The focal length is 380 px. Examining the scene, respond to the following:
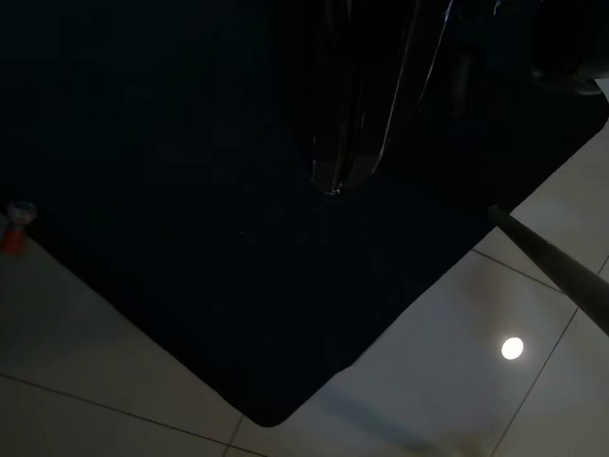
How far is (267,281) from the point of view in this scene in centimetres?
69.4

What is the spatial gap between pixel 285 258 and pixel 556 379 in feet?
2.44

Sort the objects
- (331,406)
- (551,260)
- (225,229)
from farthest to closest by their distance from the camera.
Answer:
(331,406) > (225,229) > (551,260)

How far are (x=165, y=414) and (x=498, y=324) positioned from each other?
736mm

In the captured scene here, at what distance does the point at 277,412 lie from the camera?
2.509ft

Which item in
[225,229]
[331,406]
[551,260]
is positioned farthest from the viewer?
[331,406]

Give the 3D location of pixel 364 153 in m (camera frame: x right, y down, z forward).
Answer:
(0.014, -0.017, 0.081)

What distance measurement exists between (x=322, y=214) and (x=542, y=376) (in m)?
0.69

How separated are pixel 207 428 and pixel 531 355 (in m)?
0.75

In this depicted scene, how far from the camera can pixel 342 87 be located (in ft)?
0.22

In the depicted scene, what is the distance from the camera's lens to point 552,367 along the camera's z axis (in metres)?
0.88

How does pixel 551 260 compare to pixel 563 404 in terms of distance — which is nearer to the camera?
pixel 551 260

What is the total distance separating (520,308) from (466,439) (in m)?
0.35

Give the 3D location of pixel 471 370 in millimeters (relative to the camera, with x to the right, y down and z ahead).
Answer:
(391, 322, 849)

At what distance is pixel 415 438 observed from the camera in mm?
864

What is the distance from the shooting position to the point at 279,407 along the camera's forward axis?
2.494 ft

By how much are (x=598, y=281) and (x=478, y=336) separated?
0.41 meters

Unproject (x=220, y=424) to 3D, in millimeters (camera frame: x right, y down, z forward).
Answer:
(-166, 395, 756)

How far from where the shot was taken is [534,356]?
0.86 m

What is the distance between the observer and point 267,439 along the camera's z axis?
0.79m

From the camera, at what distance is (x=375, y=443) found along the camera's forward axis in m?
0.85

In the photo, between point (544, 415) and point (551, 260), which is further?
point (544, 415)

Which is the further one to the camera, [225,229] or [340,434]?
[340,434]
